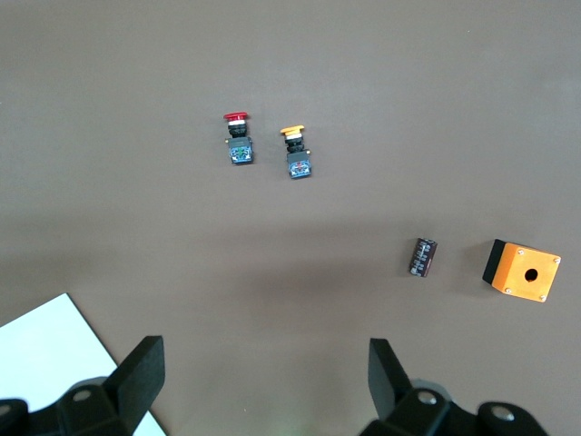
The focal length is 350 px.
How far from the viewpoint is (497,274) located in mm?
577

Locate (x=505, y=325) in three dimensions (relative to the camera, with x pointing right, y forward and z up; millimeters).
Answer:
(384, 630, -192)

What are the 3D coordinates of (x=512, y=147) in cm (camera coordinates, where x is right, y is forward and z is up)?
(36.3, 57.5, 11.9)

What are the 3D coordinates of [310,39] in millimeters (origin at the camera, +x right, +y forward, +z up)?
(29, 551, 284)

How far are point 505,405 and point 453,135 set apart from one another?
0.549 meters

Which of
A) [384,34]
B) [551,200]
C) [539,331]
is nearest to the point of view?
[384,34]

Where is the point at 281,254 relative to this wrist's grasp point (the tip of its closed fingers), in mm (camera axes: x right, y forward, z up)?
(-8, 450, -2)

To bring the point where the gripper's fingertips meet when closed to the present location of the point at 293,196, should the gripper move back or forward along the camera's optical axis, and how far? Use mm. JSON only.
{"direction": "forward", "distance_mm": 432}

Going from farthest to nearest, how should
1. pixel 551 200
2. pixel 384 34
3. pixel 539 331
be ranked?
pixel 539 331 > pixel 551 200 > pixel 384 34

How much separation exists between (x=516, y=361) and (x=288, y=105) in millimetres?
618

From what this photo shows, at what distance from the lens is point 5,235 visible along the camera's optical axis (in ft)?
2.017

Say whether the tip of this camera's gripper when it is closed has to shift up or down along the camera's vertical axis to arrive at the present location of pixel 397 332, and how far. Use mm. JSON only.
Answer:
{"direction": "down", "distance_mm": 146}

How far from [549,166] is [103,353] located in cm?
84.3

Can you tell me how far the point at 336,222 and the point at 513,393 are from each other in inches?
18.55

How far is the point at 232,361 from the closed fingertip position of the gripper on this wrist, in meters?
0.537

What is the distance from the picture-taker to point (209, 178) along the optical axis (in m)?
0.593

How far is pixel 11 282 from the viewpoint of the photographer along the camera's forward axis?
2.066ft

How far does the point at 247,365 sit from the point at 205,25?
589mm

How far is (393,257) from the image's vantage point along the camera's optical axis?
61.2cm

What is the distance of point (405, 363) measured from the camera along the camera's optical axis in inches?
25.43

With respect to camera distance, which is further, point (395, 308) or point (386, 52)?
point (395, 308)

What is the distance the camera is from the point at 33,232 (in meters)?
0.614

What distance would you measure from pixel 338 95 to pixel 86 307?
1.904 feet

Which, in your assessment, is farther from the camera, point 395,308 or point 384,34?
point 395,308

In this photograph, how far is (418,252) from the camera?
59.4 cm

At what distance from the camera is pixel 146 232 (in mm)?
610

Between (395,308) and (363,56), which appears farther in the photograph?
(395,308)
